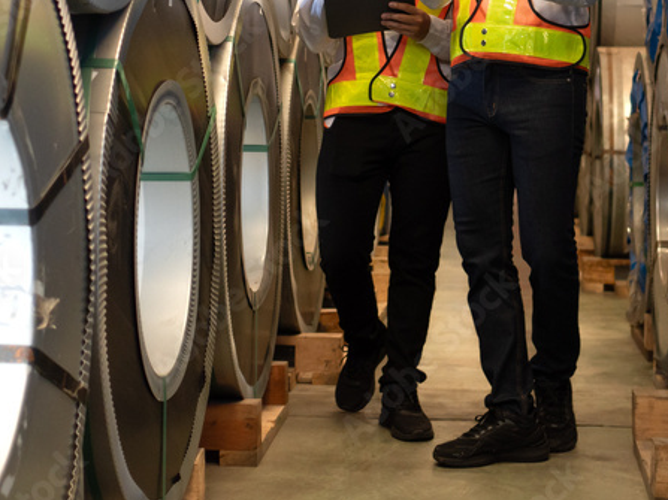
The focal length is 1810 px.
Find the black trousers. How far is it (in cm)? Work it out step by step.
Pixel: (410, 229)
Opposite edges: (380, 115), (389, 381)
Apparent size = √((389 - 380)² + (381 - 115)²) = 266 px
Real size ≈ 72.5 cm
Distance = focal length · real size / apparent size = 1810 · 72.5 / 266 = 493.3 cm
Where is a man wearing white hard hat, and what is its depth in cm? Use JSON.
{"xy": [384, 148], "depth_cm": 492.6}
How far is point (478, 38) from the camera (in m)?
4.468
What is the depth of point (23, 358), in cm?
308.0
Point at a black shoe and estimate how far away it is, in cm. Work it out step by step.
Pixel: (495, 442)
Opposite edges: (432, 454), (544, 433)
Apparent size = √((544 - 432)² + (454 - 433)²) = 114 px
Real size ≈ 28.1 cm
Distance = focal length · real size / apparent size = 1810 · 28.1 / 114 = 446.1 cm
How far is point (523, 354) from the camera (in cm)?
451.3
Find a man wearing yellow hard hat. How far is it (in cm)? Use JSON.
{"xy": [520, 106], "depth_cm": 443.2}
